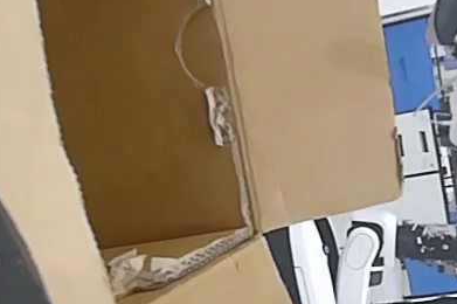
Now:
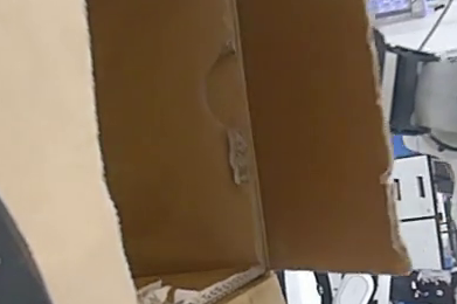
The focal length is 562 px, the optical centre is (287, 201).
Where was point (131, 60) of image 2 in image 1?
[103, 21]
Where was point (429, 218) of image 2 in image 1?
[433, 172]
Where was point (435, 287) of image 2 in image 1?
[440, 241]
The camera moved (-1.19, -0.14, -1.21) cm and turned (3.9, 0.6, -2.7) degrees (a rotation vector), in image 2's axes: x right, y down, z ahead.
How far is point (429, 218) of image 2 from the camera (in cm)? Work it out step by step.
In image 1: (433, 172)
Lens distortion: small
With the camera's turn undone = (433, 172) rotated by (-3.9, -0.6, 2.7) degrees = (427, 217)
Disparity in x = 427 − 429 = -2 px, too small to triangulate
Depth ≈ 319.7 cm
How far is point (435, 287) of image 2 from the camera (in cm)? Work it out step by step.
In image 1: (440, 241)
Lens distortion: small
With the camera's turn undone = (440, 241) rotated by (-3.9, -0.6, 2.7) degrees = (432, 287)
Disparity in x = 432 − 435 = -3 px, too small to triangulate
Depth ≈ 230.9 cm
